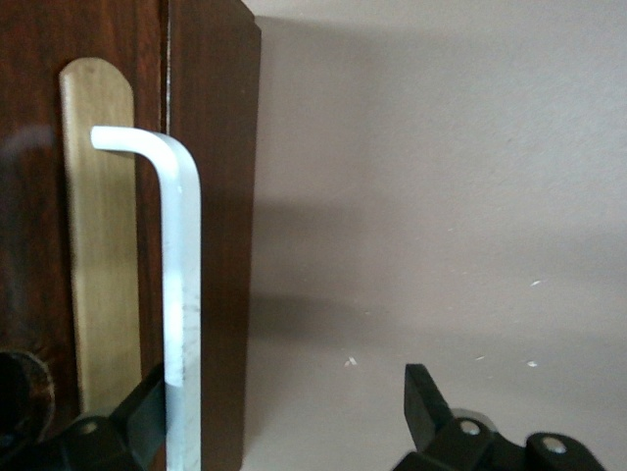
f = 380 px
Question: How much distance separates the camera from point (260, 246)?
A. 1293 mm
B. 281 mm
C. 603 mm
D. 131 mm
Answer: B. 281 mm

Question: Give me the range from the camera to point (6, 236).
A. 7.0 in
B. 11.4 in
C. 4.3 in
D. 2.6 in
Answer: C. 4.3 in

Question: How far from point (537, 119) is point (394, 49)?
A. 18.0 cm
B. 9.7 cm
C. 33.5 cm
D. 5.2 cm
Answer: B. 9.7 cm

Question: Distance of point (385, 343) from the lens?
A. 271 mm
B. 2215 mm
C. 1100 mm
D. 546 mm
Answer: A. 271 mm

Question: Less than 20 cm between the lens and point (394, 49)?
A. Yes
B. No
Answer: B. No

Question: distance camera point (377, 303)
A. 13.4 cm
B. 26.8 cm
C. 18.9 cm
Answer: B. 26.8 cm

